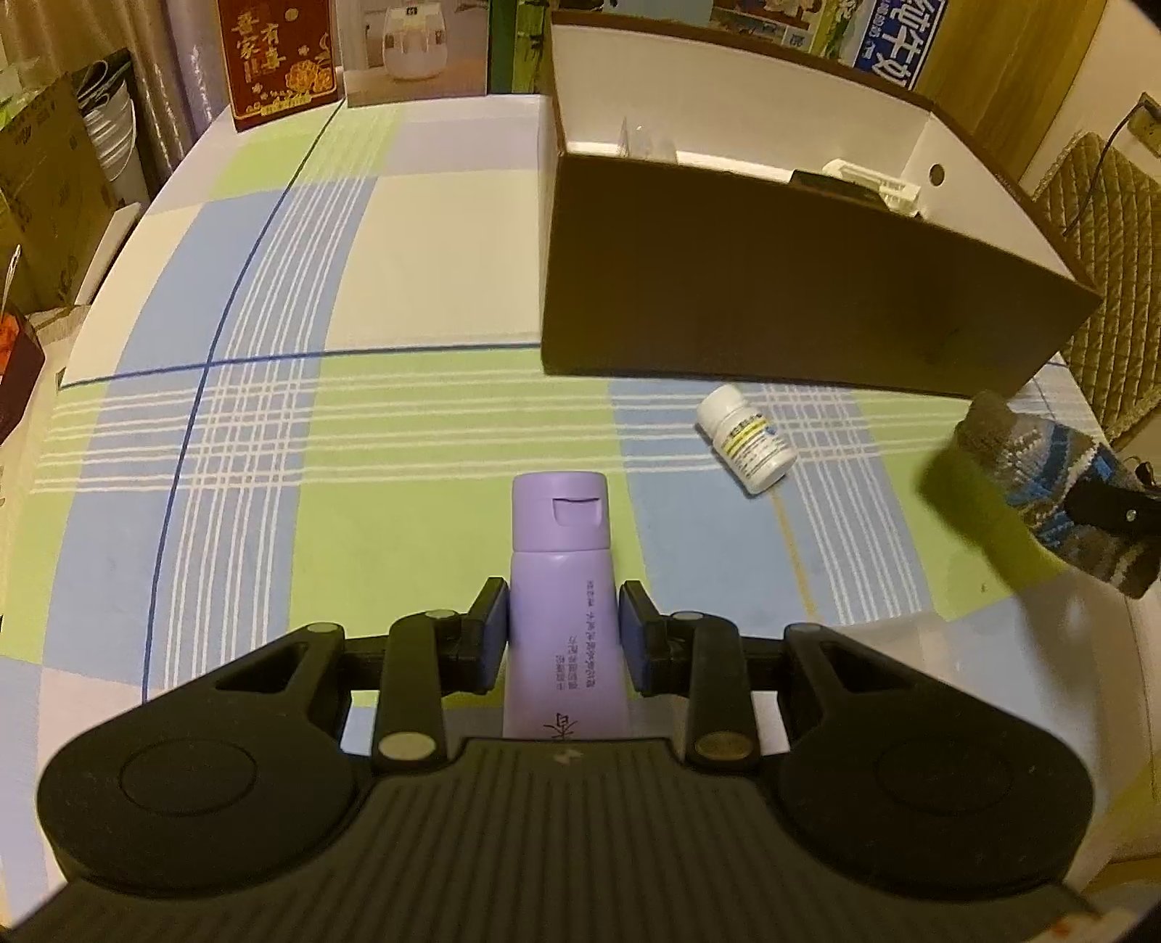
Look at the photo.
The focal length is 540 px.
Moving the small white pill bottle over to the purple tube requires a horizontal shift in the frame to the left.
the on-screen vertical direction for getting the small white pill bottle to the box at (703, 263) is up
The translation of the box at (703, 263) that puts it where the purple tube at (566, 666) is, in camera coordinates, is 0.06 m to the left, 0.13 m down and 0.08 m back.
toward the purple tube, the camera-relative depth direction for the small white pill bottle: closer
